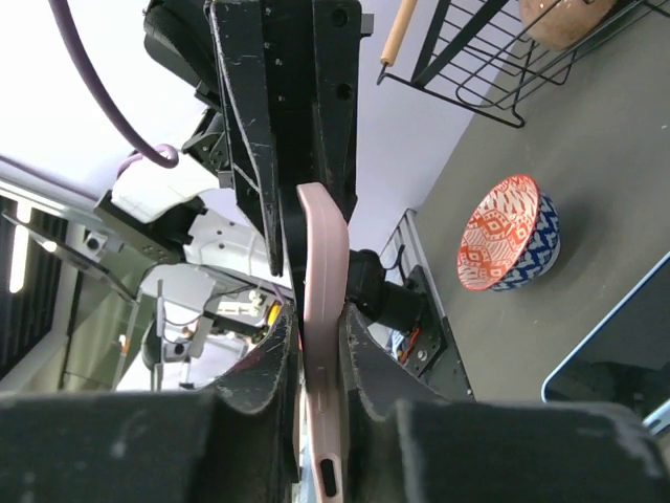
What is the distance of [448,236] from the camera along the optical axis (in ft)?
2.04

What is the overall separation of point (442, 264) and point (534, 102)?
246mm

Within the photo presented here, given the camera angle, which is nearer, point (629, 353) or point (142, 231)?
point (629, 353)

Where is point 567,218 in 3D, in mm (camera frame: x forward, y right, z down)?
(381, 218, -34)

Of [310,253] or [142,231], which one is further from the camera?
[142,231]

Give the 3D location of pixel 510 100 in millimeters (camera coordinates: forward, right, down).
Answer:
(585, 252, -223)

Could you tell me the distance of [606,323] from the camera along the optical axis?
0.940ft

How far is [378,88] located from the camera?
0.73m

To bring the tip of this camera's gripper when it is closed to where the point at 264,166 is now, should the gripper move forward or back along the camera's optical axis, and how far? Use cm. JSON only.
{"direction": "forward", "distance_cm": 2.6}

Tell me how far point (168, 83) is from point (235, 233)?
1.186ft

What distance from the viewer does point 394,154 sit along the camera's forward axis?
796 mm

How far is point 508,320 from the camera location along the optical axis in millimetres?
411

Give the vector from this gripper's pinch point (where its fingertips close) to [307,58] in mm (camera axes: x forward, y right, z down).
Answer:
(49, -10, -115)

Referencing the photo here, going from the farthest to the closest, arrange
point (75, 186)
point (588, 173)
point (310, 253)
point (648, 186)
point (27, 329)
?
point (27, 329) > point (75, 186) > point (588, 173) > point (648, 186) > point (310, 253)

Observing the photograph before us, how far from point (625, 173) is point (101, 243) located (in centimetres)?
90.9

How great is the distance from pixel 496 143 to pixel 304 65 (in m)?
0.46

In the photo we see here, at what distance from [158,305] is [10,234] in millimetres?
2935

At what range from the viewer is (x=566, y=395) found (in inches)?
11.70

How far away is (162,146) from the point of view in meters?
0.41

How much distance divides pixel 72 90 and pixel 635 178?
0.86 m

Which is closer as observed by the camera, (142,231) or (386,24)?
(142,231)

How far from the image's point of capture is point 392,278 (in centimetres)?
78.6

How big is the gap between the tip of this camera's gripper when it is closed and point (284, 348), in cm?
5.1

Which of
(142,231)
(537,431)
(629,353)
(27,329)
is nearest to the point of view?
(537,431)

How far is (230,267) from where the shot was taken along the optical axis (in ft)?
1.80

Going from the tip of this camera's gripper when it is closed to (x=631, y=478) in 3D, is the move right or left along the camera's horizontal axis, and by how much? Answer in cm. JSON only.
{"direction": "right", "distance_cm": 2.6}

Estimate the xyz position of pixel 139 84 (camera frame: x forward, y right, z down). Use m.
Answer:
(0.717, -0.344, -0.301)
